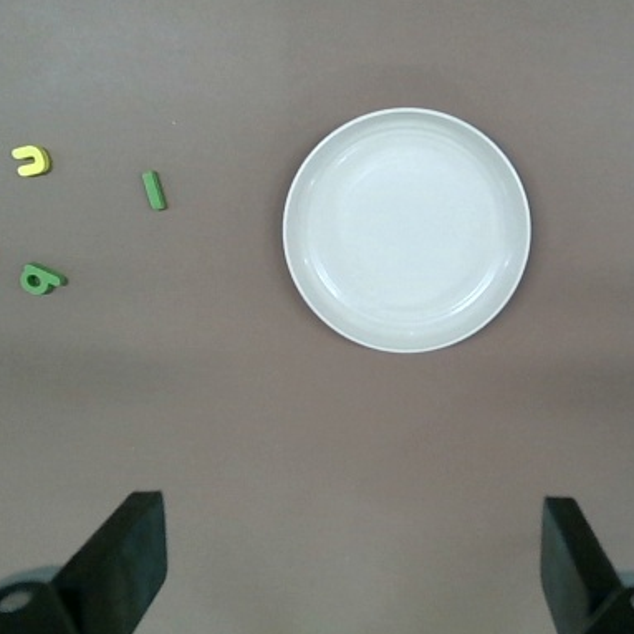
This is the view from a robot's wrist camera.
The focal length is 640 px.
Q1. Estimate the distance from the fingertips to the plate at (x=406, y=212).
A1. 38.5 cm

